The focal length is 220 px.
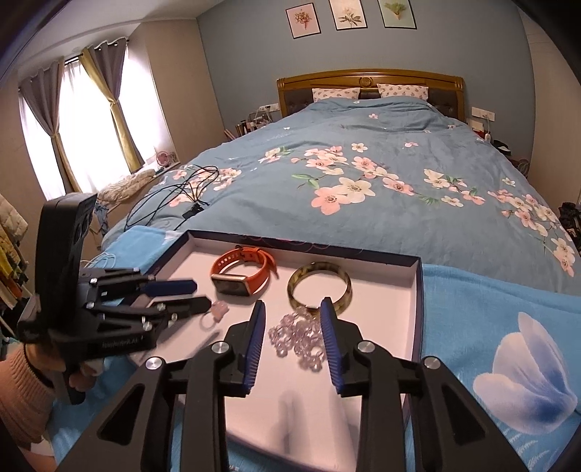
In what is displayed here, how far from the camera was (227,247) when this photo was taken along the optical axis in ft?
0.918

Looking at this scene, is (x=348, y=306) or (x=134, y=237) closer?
(x=348, y=306)

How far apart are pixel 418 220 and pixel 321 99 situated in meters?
1.780

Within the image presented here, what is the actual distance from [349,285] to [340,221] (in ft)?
0.728

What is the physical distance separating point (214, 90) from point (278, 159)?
8.216 feet

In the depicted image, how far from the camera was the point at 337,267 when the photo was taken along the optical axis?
22.2 centimetres

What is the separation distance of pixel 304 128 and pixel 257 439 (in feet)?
4.126

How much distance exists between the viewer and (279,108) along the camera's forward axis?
2.063 metres

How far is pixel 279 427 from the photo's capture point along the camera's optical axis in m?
0.124

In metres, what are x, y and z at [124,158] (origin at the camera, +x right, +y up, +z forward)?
(-1.849, 1.024, 1.791)

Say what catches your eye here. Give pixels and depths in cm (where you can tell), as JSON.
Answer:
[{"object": "floral duvet", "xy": [363, 174], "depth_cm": 53.1}, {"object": "white-lined box tray", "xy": [406, 316], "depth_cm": 17.4}, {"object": "orange smartwatch", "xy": [241, 271]}, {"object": "tortoiseshell bangle", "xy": [320, 285]}, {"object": "small pink ring", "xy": [215, 314]}, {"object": "clear bead bracelet", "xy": [299, 339]}]

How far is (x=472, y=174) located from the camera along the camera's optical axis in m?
0.546

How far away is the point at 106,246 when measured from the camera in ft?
2.408

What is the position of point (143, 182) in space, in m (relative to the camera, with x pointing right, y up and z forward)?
(-1.470, 0.686, 1.784)

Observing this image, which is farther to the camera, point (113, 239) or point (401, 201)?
point (113, 239)

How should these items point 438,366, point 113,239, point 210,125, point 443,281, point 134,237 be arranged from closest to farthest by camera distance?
point 438,366
point 443,281
point 134,237
point 113,239
point 210,125

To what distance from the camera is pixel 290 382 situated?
0.498 feet

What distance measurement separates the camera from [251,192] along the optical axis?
0.519m
